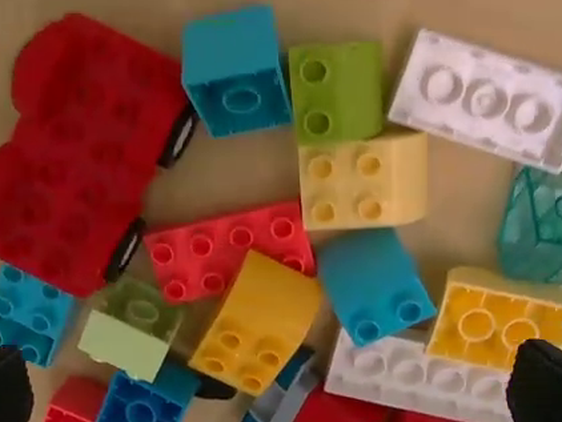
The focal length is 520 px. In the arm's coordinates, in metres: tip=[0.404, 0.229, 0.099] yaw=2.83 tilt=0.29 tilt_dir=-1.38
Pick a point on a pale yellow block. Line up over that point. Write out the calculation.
Pale yellow block: pixel (364, 181)
Where the gripper would land: (308, 226)
Offset right in the picture ≈ 0.019 m
Offset up in the picture ≈ 0.018 m
Picture right, in the arm's axes = (cos(yaw), sin(yaw)) = (cos(2.83), sin(2.83)) = (-0.952, 0.307)
Picture up, in the arm's axes = (-sin(yaw), cos(yaw)) = (-0.307, -0.952)
Move = offset right × picture right + offset up × picture up = 0.019 × (-0.952, 0.307) + 0.018 × (-0.307, -0.952) = (-0.024, -0.011) m
New position = tip + move = (0.404, 0.229) + (-0.024, -0.011) = (0.380, 0.218) m
Length of the move = √((-0.024)² + (-0.011)²) = 0.026 m
Lined up before the move (within 0.02 m)? 0.026 ≥ 0.02, so no
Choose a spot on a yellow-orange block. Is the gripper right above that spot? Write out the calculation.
Yellow-orange block: pixel (259, 318)
Where the gripper would land: (308, 226)
Offset right in the picture ≈ -0.018 m
Offset up in the picture ≈ -0.033 m
Picture right, in the arm's axes = (cos(yaw), sin(yaw)) = (cos(2.83), sin(2.83)) = (-0.952, 0.307)
Picture up, in the arm's axes = (-sin(yaw), cos(yaw)) = (-0.307, -0.952)
Move = offset right × picture right + offset up × picture up = -0.018 × (-0.952, 0.307) + (-0.033) × (-0.307, -0.952) = (0.027, 0.026) m
New position = tip + move = (0.404, 0.229) + (0.027, 0.026) = (0.431, 0.255) m
Length of the move = √(0.027² + 0.026²) = 0.037 m
Lined up (within 0.02 m)? 0.037 ≥ 0.02, so no
